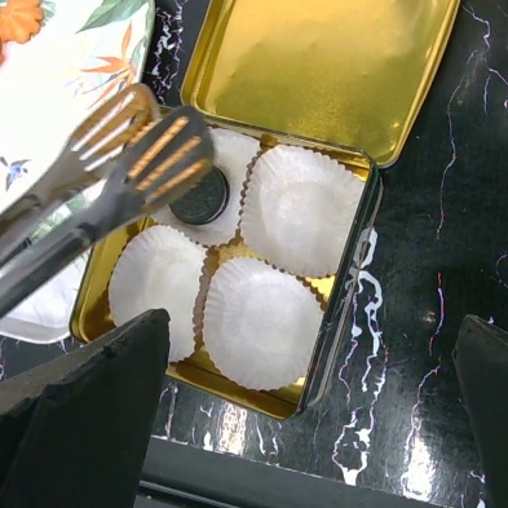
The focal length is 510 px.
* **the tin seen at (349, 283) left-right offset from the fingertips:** Right: 2.6 centimeters.
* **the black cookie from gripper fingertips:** 23.4 centimeters.
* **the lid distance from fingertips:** 28.2 centimeters.
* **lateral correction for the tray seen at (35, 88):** Left: 22.9 centimeters.
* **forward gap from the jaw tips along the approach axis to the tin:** 11.5 centimeters.
